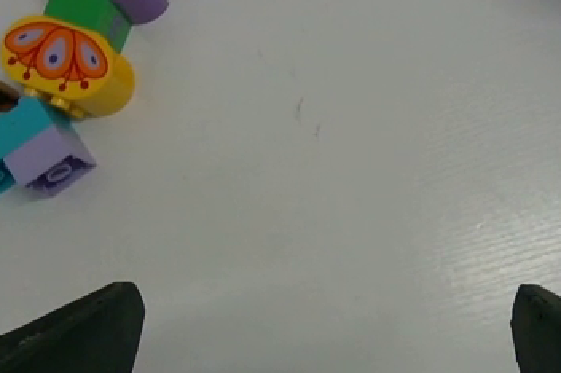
Distance from the end of the fingers to the green brick @ x=75, y=5, please. Answer: Approx. 26.2 cm.
Tool tip moves 10 cm along its heading. Still short of the lilac brick @ x=53, y=157 afterwards? Write 1 for yes and 0 for no. Answer: 1
